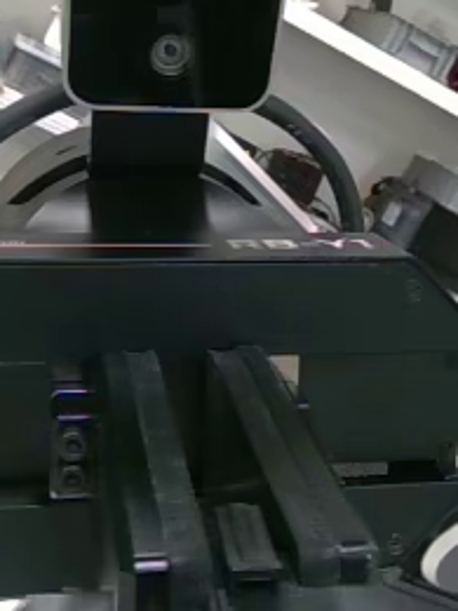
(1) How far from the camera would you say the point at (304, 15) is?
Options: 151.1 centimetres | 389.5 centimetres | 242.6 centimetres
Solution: 242.6 centimetres
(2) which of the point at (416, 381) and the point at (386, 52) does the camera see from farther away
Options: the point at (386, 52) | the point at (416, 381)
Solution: the point at (386, 52)
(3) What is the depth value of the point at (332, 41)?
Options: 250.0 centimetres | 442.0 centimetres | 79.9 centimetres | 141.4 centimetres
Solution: 250.0 centimetres
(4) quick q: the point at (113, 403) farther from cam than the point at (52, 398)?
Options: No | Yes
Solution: No
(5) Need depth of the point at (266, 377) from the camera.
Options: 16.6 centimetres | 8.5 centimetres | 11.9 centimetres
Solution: 16.6 centimetres
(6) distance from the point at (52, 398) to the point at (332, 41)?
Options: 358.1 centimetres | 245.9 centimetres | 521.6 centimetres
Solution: 245.9 centimetres
